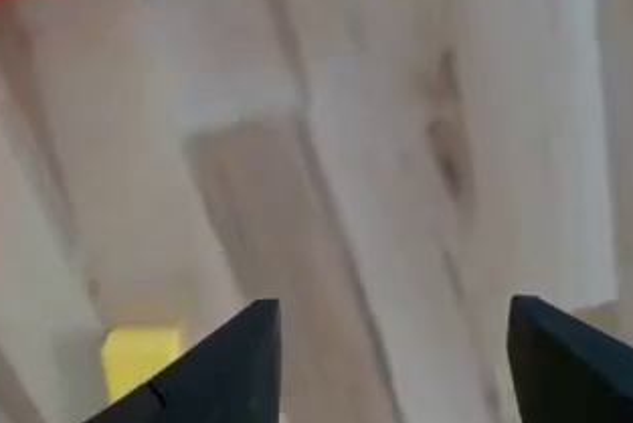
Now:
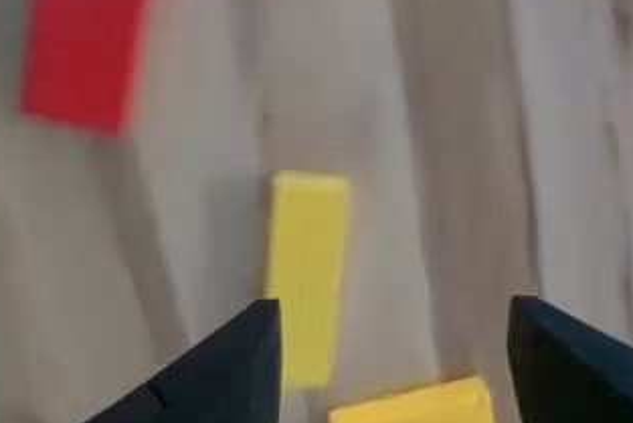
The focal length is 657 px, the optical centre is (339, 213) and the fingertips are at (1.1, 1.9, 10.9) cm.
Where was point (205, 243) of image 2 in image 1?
[64, 388]
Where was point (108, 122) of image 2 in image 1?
out of view
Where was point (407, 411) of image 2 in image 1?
out of view
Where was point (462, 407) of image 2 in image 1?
out of view
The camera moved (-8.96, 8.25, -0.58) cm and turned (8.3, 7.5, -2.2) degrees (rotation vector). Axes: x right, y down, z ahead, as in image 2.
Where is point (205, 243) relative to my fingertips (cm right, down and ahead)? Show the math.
In image 1: (64, 388)
Lens distortion: small
With the camera's turn undone = (64, 388) rotated by (-8.3, -7.5, 2.2) degrees = (-71, 498)
Parallax in x = -71 − 205 = -276 px
Pixels from centre = -71 − 339 = -410 px
Depth = (focal length × move right − pixels from centre × move ahead) / parallax = (657 × (-8.96) − (-410) × (-0.58)) / (-276) = (-5886.72 − 237.8) / (-276) = -6124.52 / (-276) = 22.2 cm
Right of the camera = (x − centre x) × depth / focal length = (205 − 339) × 22.2 / 657 = -4.5 cm
Down from the camera = (y − centre y) × depth / focal length = (243 − 213) × 22.2 / 657 = 1.0 cm
Offset = (right, down, depth) − fingertips = (-4.5, 1.0, 22.2) − (1.1, 1.9, 10.9) = (-5.6, -0.9, 11.3) cm
Between the fingers? no
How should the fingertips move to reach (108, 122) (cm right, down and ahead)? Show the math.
In image 1: out of view, so can't triangulate
Depth by eye ≈ 19.0 cm
Right of the camera = (x − centre x) × depth / focal length = (108 − 339) × 19.0 / 657 = -6.7 cm
Down from the camera = (y − centre y) × depth / focal length = (122 − 213) × 19.0 / 657 = -2.6 cm
Offset = (right, down, depth) − fingertips = (-6.7, -2.6, 19.0) − (1.1, 1.9, 10.9) = (-7.8, -4.5, 8.1) cm
Between the fingers? no
